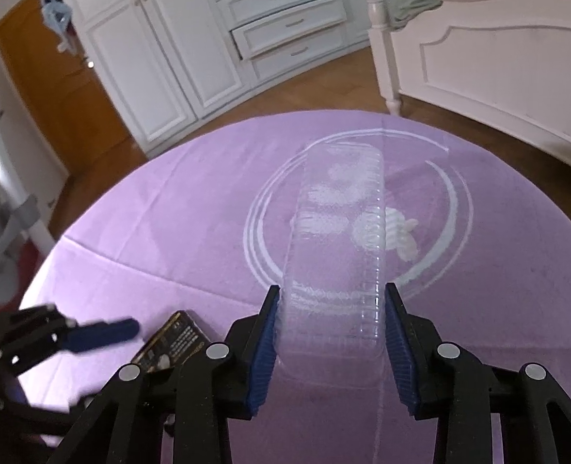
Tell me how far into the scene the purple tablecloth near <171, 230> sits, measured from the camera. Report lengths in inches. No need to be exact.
10 in

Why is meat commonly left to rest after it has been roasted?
Resting helps the meat retain its juices when it is carved.

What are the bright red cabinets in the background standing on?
The cabinets are white; they stand on a brown floor.

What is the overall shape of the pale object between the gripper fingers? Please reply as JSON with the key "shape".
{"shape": "elongated rectangular"}

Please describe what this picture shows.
Black gripper fingers are positioned around a pale, long object above a lilac surface with a white circular design, with a dark item at the left and white furniture in the background.

